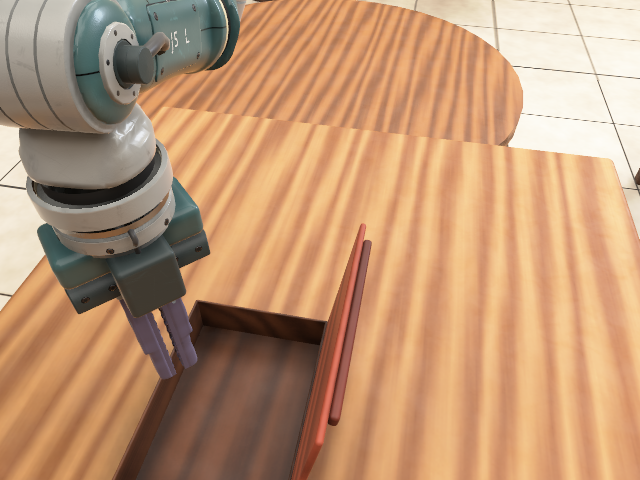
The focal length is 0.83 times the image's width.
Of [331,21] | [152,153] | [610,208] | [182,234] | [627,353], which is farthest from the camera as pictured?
[331,21]

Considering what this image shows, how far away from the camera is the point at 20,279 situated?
175.6 cm

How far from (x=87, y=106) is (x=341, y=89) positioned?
1.267 metres

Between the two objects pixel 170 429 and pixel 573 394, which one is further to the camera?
pixel 573 394

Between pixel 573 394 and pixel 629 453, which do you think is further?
pixel 573 394

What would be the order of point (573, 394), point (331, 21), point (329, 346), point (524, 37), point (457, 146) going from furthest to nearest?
point (524, 37)
point (331, 21)
point (457, 146)
point (573, 394)
point (329, 346)

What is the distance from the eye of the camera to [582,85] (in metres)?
2.756

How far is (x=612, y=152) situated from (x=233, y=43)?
2.379 metres

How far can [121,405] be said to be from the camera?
23.33 inches

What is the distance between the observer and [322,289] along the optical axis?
2.354 ft

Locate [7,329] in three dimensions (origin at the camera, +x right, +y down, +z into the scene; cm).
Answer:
(-38.7, 11.1, 66.4)

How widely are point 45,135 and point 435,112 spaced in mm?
1209

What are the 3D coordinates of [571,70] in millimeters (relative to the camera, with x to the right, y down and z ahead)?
(1350, -910, 2874)

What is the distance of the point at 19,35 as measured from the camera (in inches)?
7.94

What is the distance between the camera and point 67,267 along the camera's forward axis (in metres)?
0.273

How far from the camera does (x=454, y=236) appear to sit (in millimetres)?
795

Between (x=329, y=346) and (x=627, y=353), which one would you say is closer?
(x=329, y=346)

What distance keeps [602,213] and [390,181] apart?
333 millimetres

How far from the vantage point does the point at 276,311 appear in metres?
0.690

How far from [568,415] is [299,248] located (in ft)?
1.305

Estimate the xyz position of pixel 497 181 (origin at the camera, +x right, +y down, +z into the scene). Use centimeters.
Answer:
(29.6, -9.7, 89.2)

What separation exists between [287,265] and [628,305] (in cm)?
45.6

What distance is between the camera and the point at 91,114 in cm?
22.1
